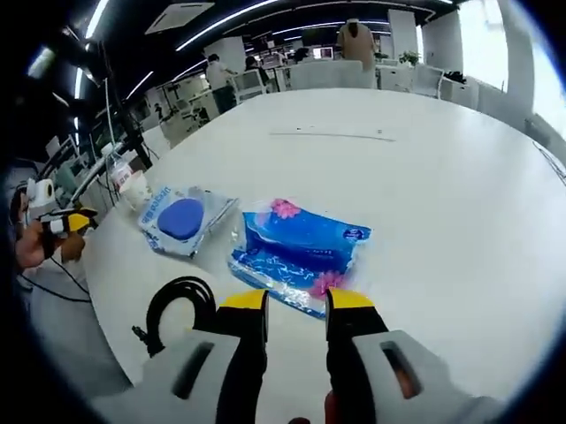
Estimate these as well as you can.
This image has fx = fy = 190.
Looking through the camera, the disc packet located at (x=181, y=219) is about 10 inches away.
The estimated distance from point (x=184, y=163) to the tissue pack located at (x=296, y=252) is 17 inches.
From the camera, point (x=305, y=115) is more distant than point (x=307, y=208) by 11 inches.
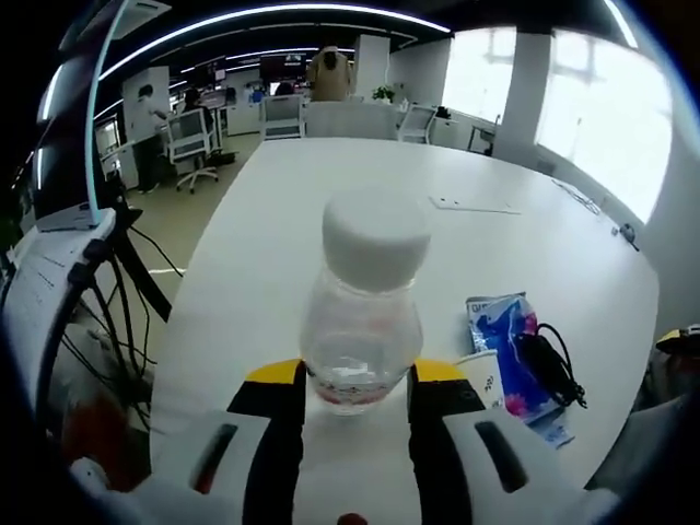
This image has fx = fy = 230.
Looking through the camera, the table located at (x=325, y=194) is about 18 inches away.
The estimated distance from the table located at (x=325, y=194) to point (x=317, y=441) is 17 inches.
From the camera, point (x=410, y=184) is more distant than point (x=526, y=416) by 16 inches.
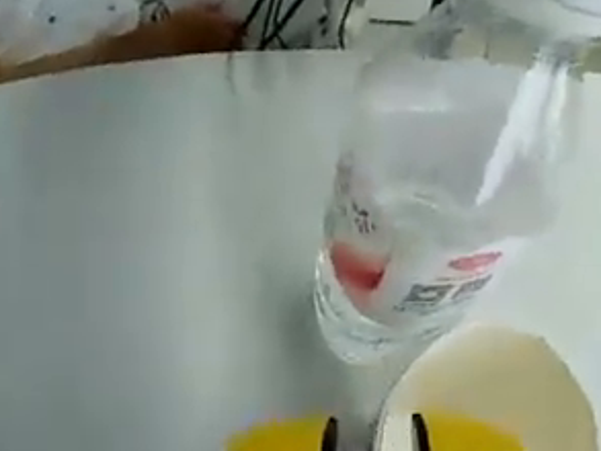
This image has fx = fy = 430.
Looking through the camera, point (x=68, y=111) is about 10 inches away.
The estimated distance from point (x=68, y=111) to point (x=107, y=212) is 4 inches.
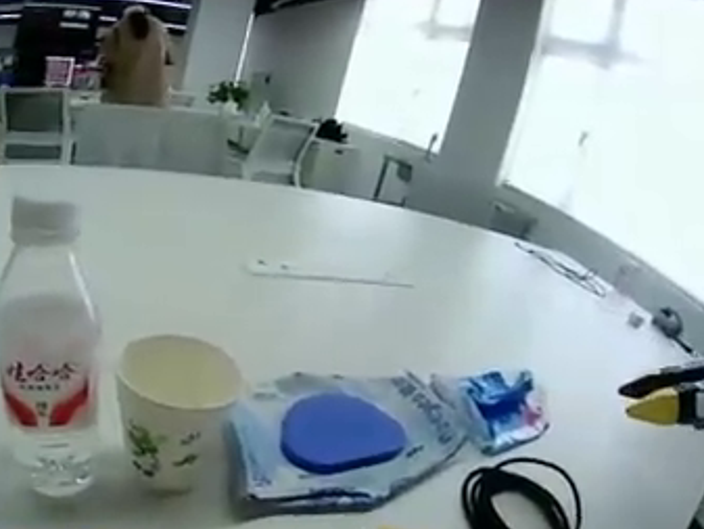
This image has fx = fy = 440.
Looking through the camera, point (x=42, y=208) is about 6 inches away.
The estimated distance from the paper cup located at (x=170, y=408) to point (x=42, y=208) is 5 inches.
